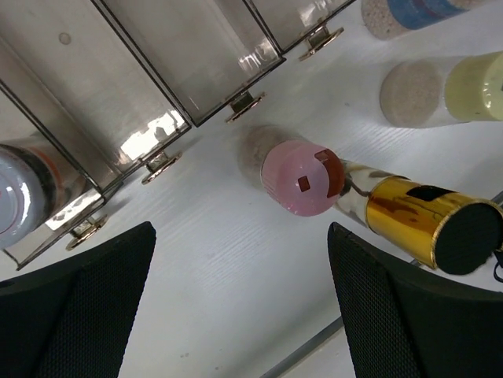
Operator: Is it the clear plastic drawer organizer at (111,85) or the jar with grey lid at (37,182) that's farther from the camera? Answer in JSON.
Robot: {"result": "clear plastic drawer organizer"}
